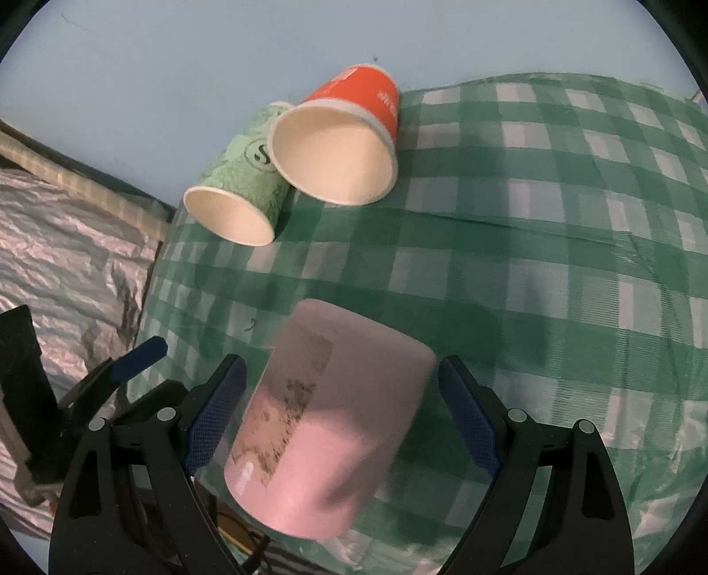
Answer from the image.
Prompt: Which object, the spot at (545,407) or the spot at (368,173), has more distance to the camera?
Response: The spot at (368,173)

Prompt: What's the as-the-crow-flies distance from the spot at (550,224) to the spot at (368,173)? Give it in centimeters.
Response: 12.9 cm

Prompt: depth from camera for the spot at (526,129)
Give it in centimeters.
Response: 13.9 cm

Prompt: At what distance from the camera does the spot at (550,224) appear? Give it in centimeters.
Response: 11.9 cm

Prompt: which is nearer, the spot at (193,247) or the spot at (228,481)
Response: The spot at (228,481)

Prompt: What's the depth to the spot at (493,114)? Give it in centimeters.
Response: 15.7 cm

